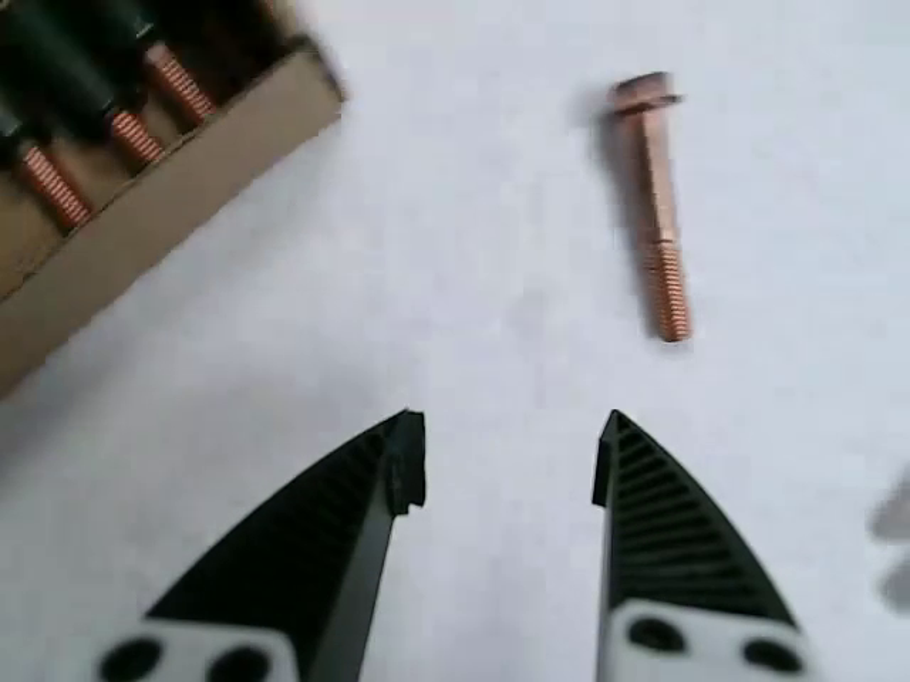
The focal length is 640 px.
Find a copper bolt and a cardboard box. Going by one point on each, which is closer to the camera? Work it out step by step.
Copper bolt: at (640, 98), depth ≈ 17.7 cm
Cardboard box: at (59, 280), depth ≈ 15.6 cm
Depths: 15.6 < 17.7
Answer: cardboard box
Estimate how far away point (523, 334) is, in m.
0.197
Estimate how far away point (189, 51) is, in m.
0.180
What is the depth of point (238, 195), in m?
0.193
